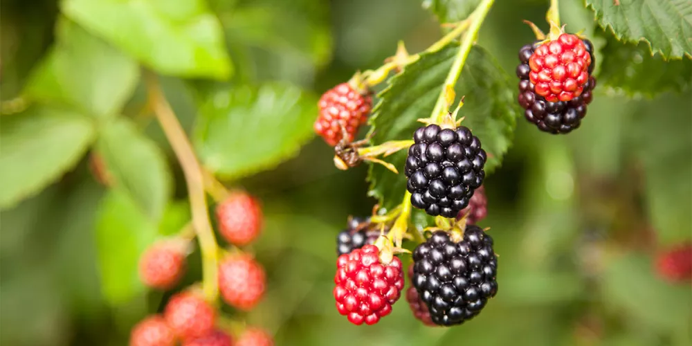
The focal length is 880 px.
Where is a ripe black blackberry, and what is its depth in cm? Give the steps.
Location: (455, 275)
Opposite edges: (441, 324), (470, 225)
Apparent size = sqrt((470 - 441)^2 + (324 - 225)^2) = 103 px
Actual size ≈ 2.3 cm
Distance from the camera = focal length * actual size / apparent size = 880 * 2.3 / 103 = 19.7 cm
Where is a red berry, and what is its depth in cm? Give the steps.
Location: (367, 285)
Opposite edges: (360, 324), (372, 245)
Apparent size = sqrt((372 - 360)^2 + (324 - 245)^2) = 80 px
Actual size ≈ 1.8 cm
Distance from the camera = focal length * actual size / apparent size = 880 * 1.8 / 80 = 19.8 cm
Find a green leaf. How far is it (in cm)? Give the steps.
Location: (421, 102)
Opposite edges: (368, 174), (505, 73)
Apparent size = sqrt((505 - 368)^2 + (174 - 73)^2) = 170 px
Actual size ≈ 4.1 cm
Distance from the camera = focal length * actual size / apparent size = 880 * 4.1 / 170 = 21.2 cm
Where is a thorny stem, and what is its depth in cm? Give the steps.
Location: (192, 185)
Opposite edges: (155, 75), (215, 299)
Apparent size = sqrt((215 - 155)^2 + (299 - 75)^2) = 232 px
Actual size ≈ 8.3 cm
Distance from the camera = focal length * actual size / apparent size = 880 * 8.3 / 232 = 31.5 cm
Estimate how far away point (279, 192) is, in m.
0.433
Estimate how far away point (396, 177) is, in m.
0.211
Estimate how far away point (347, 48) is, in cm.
40.3
